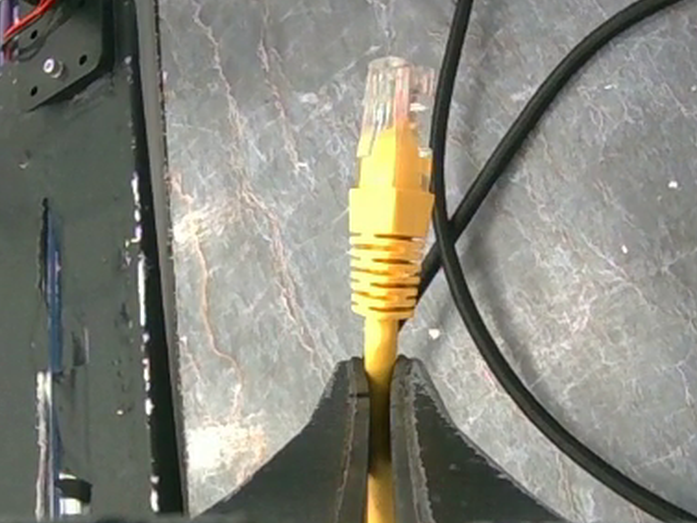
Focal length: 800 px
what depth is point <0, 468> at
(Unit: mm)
Looks like 400 millimetres.
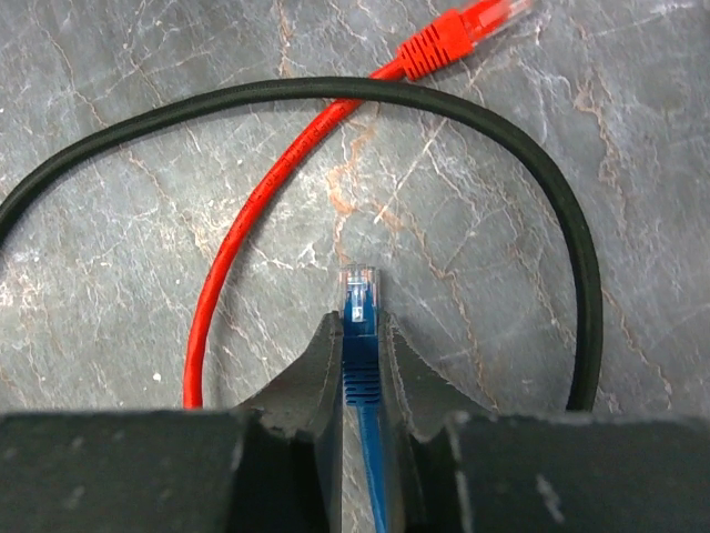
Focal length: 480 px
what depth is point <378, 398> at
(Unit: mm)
Looks like 144 millimetres.
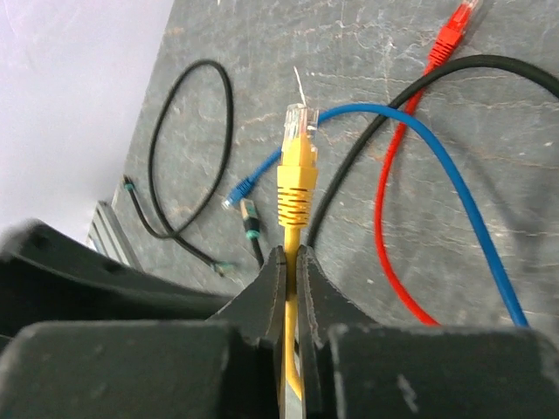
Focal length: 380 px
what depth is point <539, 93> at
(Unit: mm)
Looks like 194 millimetres.
